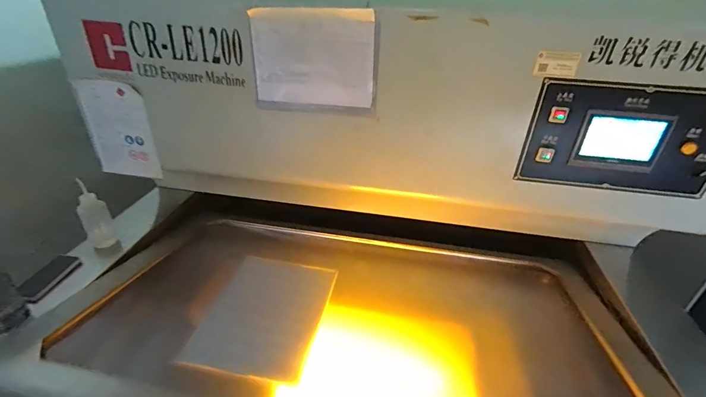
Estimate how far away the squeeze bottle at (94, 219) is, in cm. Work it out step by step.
Endpoints: (79, 178), (106, 251)
Physical size ≈ 22.3 cm
Apparent size = √((106 - 79)² + (251 - 178)²) = 78 px
Focal length ≈ 360 px
Depth = focal length × physical size / apparent size = 360 × 22.3 / 78 = 102.9 cm
